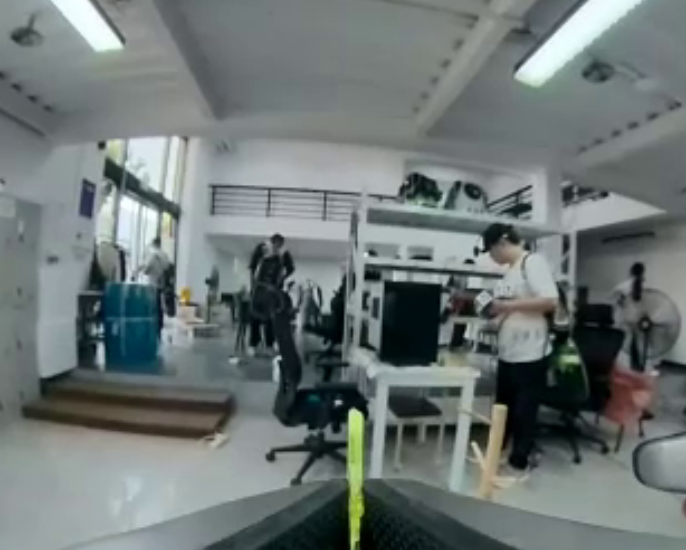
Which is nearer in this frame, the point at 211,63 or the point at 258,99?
the point at 211,63

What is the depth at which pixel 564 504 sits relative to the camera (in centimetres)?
143.9

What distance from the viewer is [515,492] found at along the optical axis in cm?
159.4

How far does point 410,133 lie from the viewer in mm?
2994

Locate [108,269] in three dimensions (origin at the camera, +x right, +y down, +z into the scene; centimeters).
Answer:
(-296.7, -13.2, 379.1)

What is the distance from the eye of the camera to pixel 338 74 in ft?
7.924

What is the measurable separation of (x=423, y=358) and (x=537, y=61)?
178.4cm

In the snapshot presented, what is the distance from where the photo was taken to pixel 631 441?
214.1cm

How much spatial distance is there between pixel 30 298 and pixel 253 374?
7.217ft

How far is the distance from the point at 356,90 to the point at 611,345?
285.2 cm

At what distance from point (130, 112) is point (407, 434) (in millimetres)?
3717

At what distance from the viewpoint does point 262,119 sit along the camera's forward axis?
2872 mm

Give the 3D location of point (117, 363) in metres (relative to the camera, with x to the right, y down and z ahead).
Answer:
(-2.465, 0.910, 3.181)

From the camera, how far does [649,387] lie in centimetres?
217.1

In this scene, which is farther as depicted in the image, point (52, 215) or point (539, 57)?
point (52, 215)

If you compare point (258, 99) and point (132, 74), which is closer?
point (132, 74)

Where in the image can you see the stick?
(354, 497)

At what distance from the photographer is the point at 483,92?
2.453 metres
